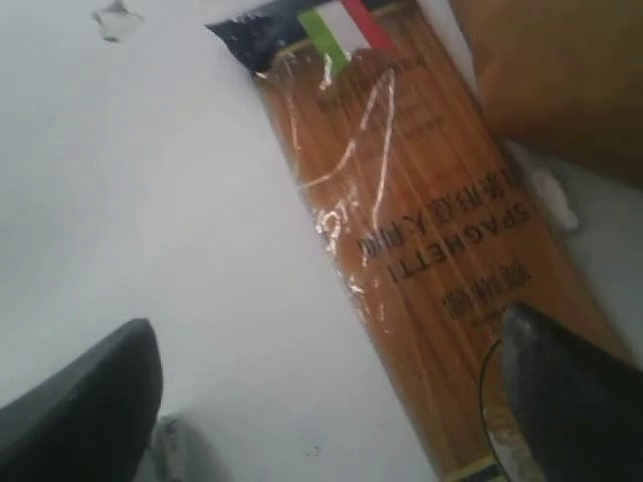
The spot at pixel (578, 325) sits 18.4 cm from the camera.
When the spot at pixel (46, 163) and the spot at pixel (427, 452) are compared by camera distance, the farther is the spot at pixel (46, 163).
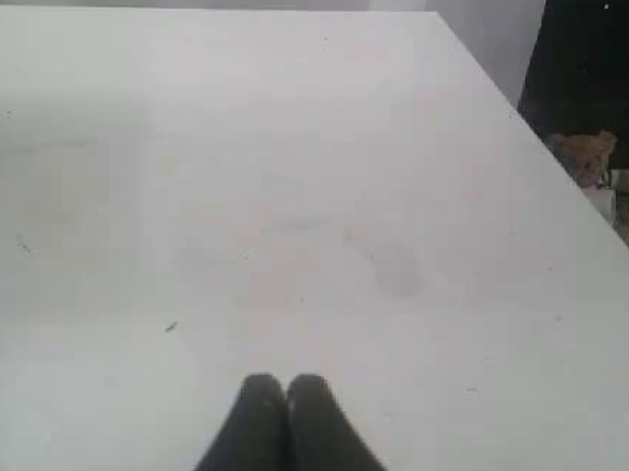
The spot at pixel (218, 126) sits 50.2 cm from the camera.
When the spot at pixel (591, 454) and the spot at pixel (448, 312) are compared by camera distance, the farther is the spot at pixel (448, 312).
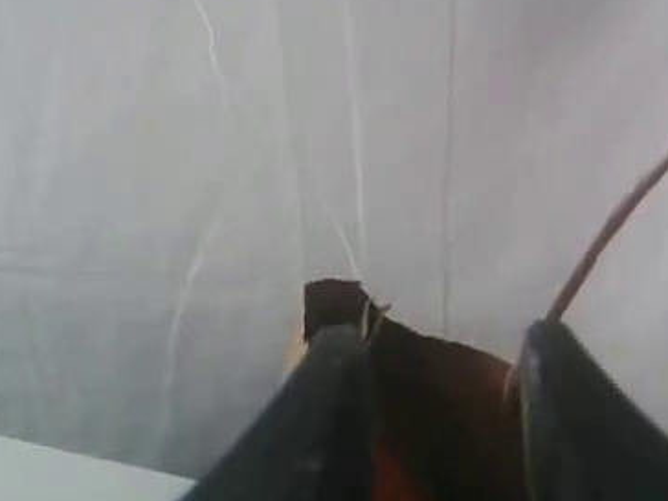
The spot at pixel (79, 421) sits 73.3 cm from the camera.
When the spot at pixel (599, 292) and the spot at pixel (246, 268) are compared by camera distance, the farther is the spot at pixel (246, 268).
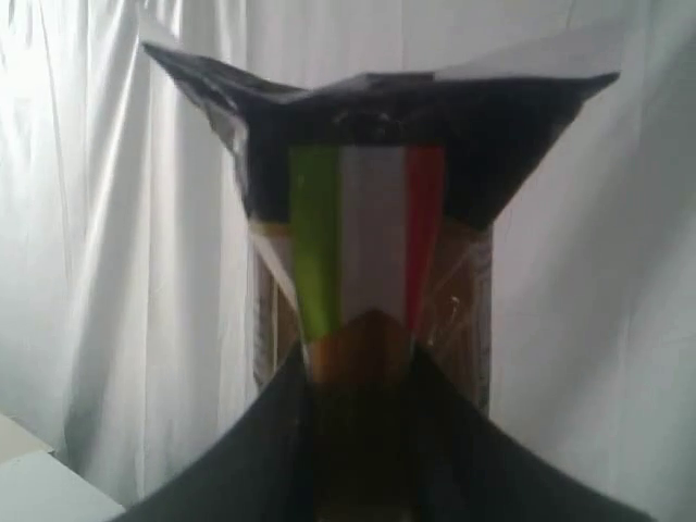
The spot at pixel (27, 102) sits 121.0 cm from the camera.
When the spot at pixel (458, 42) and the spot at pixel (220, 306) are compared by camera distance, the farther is the spot at pixel (220, 306).
